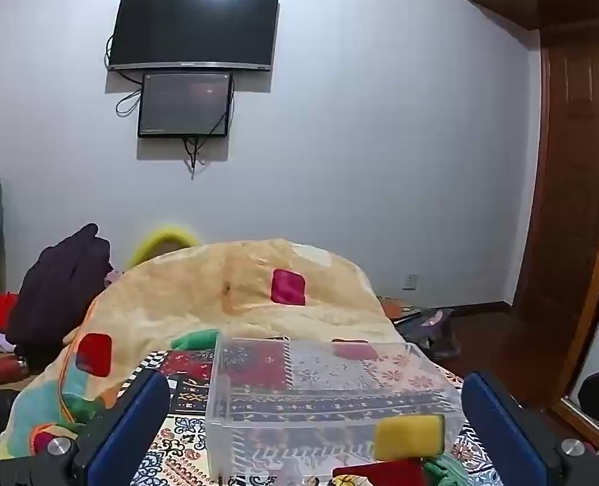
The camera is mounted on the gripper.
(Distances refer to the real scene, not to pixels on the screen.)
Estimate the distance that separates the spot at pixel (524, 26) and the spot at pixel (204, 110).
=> 2.17 meters.
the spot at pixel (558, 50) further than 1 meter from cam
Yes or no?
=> Yes.
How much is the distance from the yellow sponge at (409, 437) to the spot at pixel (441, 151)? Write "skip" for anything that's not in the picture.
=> 1.83 meters.
